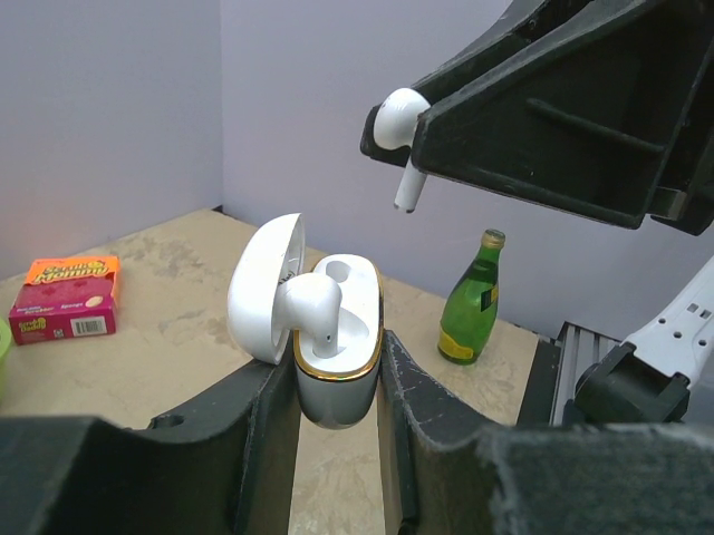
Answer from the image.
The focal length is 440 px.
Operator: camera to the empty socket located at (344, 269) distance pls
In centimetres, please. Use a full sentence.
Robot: Seen from the camera, the empty socket located at (344, 269) lies at a depth of 13.6 centimetres.
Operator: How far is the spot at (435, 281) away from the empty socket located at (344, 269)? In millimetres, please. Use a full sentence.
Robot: distance from the spot at (435, 281) to the empty socket located at (344, 269) is roughly 664 millimetres
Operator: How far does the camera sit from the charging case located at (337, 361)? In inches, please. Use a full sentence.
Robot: From where the picture was taken, the charging case located at (337, 361) is about 4.1 inches away.
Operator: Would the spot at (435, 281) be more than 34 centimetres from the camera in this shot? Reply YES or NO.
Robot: YES.
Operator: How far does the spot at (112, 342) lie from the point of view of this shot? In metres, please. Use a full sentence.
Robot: The estimated depth of the spot at (112, 342) from the camera is 0.534 metres.
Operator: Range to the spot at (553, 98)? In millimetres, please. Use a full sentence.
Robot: The spot at (553, 98) sits 118 millimetres from the camera.
